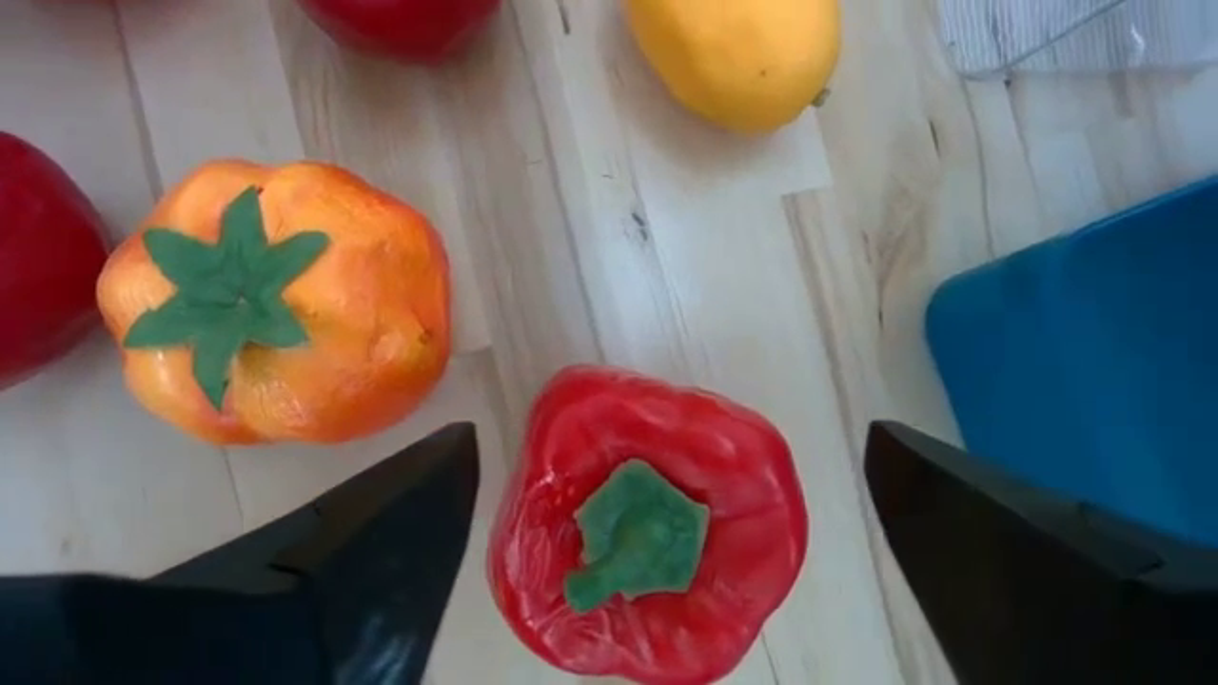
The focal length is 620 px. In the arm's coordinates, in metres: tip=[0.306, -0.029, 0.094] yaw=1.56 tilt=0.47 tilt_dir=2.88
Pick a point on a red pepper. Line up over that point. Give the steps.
Red pepper: pixel (648, 543)
Where the gripper would land: (651, 444)
Error right in the picture: about -0.002 m
Error up in the picture: about -0.020 m
Picture right, in the arm's axes = (cos(yaw), sin(yaw)) = (cos(1.56), sin(1.56)) = (0.011, 1.000)
Picture up, in the arm's axes = (-sin(yaw), cos(yaw)) = (-1.000, 0.011)
Move = error right * picture right + error up * picture up = -0.002 * (0.011, 1.000) + (-0.020) * (-1.000, 0.011) = (0.020, -0.002) m
Target = tip + move = (0.306, -0.029) + (0.020, -0.002) = (0.326, -0.031) m
Distance to move = sqrt(0.020^2 + (-0.002)^2) = 0.02010 m
Lined up before the move (within 0.02 m)? 0.02010 >= 0.02, so no
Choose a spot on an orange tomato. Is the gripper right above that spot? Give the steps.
Orange tomato: pixel (276, 295)
Where the gripper would land: (651, 444)
Error right in the picture: about -0.082 m
Error up in the picture: about 0.032 m
Picture right, in the arm's axes = (cos(yaw), sin(yaw)) = (cos(1.56), sin(1.56)) = (0.011, 1.000)
Picture up, in the arm's axes = (-sin(yaw), cos(yaw)) = (-1.000, 0.011)
Move = error right * picture right + error up * picture up = -0.082 * (0.011, 1.000) + 0.032 * (-1.000, 0.011) = (-0.033, -0.082) m
Target = tip + move = (0.306, -0.029) + (-0.033, -0.082) = (0.273, -0.111) m
Distance to move = sqrt((-0.033)^2 + (-0.082)^2) = 0.088 m
Lined up (within 0.02 m)? 0.088 >= 0.02, so no
